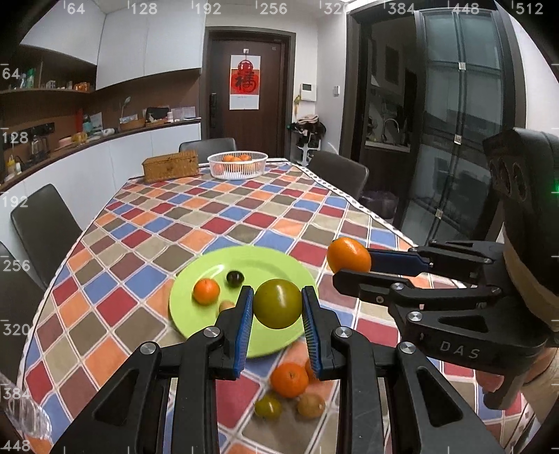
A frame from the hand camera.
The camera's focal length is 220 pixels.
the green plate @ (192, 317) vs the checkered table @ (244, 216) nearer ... green plate
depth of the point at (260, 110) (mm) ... 2145
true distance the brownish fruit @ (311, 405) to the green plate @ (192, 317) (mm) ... 189
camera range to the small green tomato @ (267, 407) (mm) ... 163
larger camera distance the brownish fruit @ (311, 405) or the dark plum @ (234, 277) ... dark plum
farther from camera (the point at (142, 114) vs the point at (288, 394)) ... point at (142, 114)
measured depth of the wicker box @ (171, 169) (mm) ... 823
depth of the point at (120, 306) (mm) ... 273
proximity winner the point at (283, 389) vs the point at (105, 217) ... point at (283, 389)
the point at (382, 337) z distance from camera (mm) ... 257
